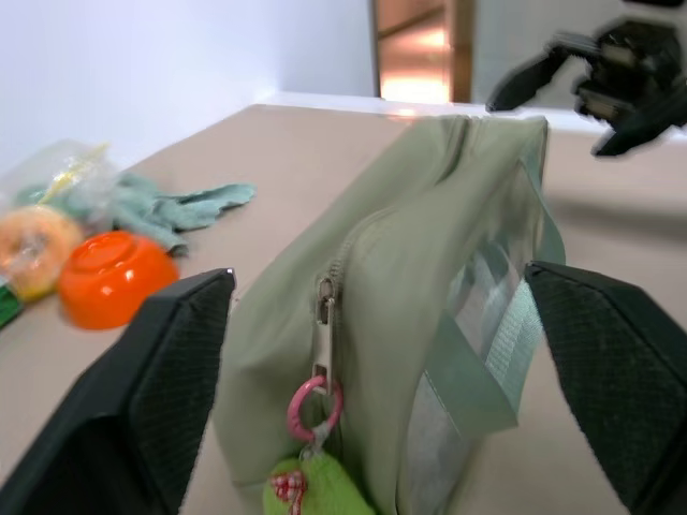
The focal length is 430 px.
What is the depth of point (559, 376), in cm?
9.0
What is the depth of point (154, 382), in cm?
6.2
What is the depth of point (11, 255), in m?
0.374
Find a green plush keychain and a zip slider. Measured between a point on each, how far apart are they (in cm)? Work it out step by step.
Green plush keychain: pixel (306, 485), depth ≈ 13.7 cm
Zip slider: pixel (325, 287), depth ≈ 13.4 cm
Offset in the image plane ≈ 6.6 cm
Depth offset = 13.7 − 13.4 = 0.3 cm
Straight-line distance = √(offset in the image plane² + depth offset²) = √(6.6² + 0.3²) = 6.6 cm
